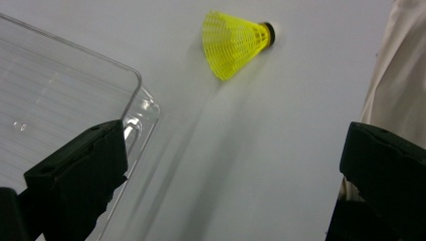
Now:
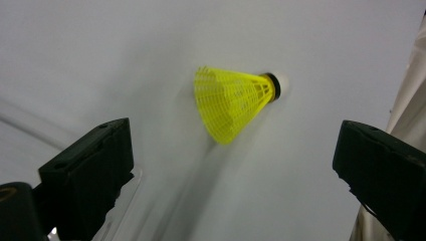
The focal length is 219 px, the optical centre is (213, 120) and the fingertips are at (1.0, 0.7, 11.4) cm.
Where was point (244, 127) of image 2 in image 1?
[244, 68]
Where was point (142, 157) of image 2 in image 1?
[159, 98]
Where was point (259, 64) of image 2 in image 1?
[261, 16]
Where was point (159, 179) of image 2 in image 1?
[174, 115]
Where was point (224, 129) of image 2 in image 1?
[225, 66]
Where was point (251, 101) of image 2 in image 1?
[251, 47]
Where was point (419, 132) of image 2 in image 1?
[405, 73]
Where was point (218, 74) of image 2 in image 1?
[224, 19]
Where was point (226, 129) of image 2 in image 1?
[227, 66]
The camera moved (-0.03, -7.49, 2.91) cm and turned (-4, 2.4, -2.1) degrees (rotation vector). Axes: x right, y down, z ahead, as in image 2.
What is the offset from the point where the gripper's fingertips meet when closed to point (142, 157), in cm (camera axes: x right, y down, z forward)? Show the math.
Same point in image 1: (159, 98)
Lens distortion: small
Without the rotation = (159, 98) rotated by (4, -2.4, 2.1) degrees = (150, 80)
Parallax in y = 80 - 157 = -77 px
Pixels from centre = 80 - 120 = -40 px
Depth = (focal length * move down - pixels from centre * move ahead) / parallax = (219 * (-7.49) - (-40) * 2.91) / (-77) = (-1640.31 - (-116.4)) / (-77) = -1523.91 / (-77) = 19.8 cm
Right of the camera = (x - centre x) * depth / focal length = (142 - 213) * 19.8 / 219 = -6.4 cm
Down from the camera = (y - centre y) * depth / focal length = (157 - 120) * 19.8 / 219 = 3.3 cm
Offset = (right, down, depth) - fingertips = (-6.4, 3.3, 19.8) - (1.0, 0.7, 11.4) = (-7.4, 2.6, 8.4) cm
Would closing now pinch that exact spot? no
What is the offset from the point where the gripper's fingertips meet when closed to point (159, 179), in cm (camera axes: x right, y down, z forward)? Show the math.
Same point in image 1: (174, 115)
Lens distortion: small
Without the rotation = (174, 115) rotated by (4, -2.4, 2.1) degrees = (165, 98)
Parallax in y = 98 - 179 = -81 px
Pixels from centre = 98 - 120 = -22 px
Depth = (focal length * move down - pixels from centre * move ahead) / parallax = (219 * (-7.49) - (-22) * 2.91) / (-81) = (-1640.31 - (-64.02)) / (-81) = -1576.29 / (-81) = 19.5 cm
Right of the camera = (x - centre x) * depth / focal length = (159 - 213) * 19.5 / 219 = -4.8 cm
Down from the camera = (y - centre y) * depth / focal length = (179 - 120) * 19.5 / 219 = 5.3 cm
Offset = (right, down, depth) - fingertips = (-4.8, 5.3, 19.5) - (1.0, 0.7, 11.4) = (-5.8, 4.6, 8.1) cm
Would closing now pinch that exact spot? no
